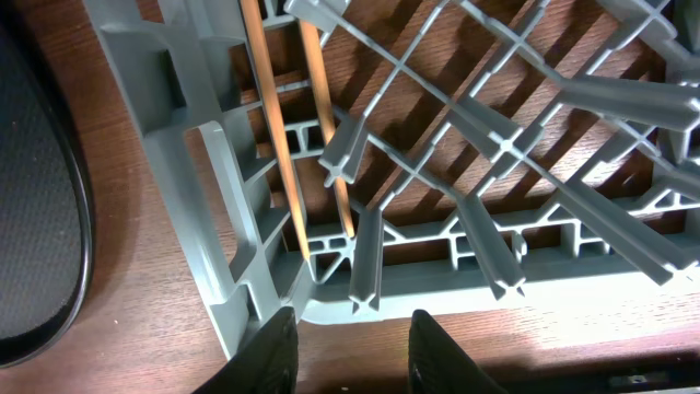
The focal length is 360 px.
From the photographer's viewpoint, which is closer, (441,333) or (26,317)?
(441,333)

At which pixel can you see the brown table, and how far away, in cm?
(138, 197), 23.8 cm

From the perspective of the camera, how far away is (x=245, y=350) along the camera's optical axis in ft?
0.224

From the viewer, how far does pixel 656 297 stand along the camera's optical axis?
0.223 metres

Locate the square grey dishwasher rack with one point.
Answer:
(236, 252)

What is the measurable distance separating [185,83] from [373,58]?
101 mm

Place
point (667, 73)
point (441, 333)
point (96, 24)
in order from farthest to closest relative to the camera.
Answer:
1. point (667, 73)
2. point (96, 24)
3. point (441, 333)

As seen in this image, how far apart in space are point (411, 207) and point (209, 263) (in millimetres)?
128

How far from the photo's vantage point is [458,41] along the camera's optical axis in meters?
0.181

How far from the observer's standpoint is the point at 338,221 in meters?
0.224

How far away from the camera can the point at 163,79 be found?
119 mm

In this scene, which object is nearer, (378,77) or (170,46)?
(170,46)

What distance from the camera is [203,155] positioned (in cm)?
22.1

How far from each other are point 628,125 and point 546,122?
35mm

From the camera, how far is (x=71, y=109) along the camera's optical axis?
219mm

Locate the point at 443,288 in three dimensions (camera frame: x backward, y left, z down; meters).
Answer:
(-0.205, -0.056, 0.053)

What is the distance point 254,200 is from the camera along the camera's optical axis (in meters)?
0.188

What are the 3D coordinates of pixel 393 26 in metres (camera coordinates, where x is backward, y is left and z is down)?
(-0.181, -0.024, -0.087)
